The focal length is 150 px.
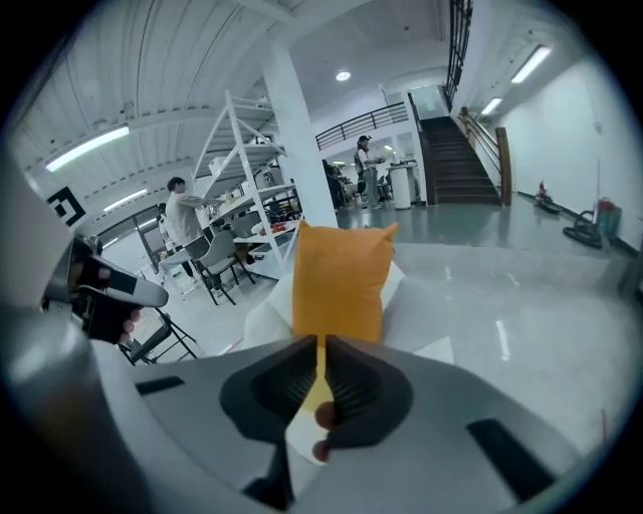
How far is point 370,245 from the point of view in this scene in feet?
1.473

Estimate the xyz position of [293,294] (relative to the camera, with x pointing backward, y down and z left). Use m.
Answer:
(-0.601, 0.140, 0.118)

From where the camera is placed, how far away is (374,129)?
5035 millimetres

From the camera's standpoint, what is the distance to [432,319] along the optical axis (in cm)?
42.6

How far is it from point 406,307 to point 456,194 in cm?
302.1

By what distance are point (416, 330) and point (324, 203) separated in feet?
4.434

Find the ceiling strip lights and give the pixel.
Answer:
(86, 148)

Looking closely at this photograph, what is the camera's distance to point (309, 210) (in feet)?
4.765

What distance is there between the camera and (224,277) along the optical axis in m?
2.441

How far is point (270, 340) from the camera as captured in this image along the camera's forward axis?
1.983 ft

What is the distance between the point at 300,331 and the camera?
2.051 ft

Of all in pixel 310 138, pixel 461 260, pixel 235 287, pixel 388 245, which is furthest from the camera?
pixel 235 287

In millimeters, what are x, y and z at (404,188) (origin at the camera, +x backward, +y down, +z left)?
(-2340, -1271, -1434)

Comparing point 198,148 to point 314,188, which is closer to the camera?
point 314,188

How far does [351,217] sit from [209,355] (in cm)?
279.8

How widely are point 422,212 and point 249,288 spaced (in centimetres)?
270.9

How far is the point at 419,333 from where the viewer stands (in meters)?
0.428

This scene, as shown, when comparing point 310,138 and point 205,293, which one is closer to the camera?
point 310,138
